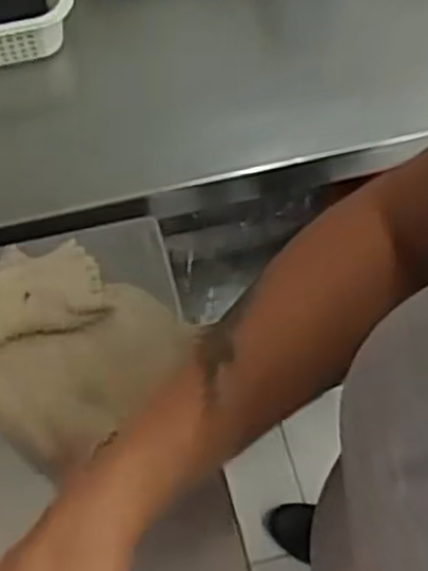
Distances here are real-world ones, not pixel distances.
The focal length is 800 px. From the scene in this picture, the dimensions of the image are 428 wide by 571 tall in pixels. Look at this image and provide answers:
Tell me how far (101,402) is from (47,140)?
295mm

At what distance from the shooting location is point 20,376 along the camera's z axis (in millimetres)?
506

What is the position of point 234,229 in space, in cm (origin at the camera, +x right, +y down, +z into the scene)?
(2.1, -5.7, 83.8)

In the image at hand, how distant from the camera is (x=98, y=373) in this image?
0.51 meters

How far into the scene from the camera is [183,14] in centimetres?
69.9

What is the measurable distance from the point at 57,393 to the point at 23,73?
30.0 centimetres

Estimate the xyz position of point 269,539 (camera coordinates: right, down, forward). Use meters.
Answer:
(0.085, 0.393, 1.235)

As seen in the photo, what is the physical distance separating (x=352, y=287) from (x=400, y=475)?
0.448ft

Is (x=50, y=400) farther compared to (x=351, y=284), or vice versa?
(x=50, y=400)

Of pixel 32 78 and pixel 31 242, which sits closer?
pixel 31 242

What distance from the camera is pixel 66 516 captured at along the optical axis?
357 millimetres

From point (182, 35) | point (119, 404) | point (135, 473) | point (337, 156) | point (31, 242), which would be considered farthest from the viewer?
point (182, 35)

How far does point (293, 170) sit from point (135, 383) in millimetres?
219

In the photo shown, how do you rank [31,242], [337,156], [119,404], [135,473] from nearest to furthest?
[135,473], [119,404], [31,242], [337,156]

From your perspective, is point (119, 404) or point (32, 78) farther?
point (32, 78)

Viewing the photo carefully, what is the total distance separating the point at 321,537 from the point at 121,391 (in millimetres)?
155

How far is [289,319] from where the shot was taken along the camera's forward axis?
0.40 metres

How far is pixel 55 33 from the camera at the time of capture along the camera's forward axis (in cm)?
62.7

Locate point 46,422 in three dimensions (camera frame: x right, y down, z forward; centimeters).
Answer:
(-10.4, 8.6, 49.4)

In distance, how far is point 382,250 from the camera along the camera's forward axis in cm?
40.5

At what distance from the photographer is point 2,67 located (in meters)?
0.65

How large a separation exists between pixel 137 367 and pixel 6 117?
29.2 centimetres

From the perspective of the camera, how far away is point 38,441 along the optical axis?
491mm
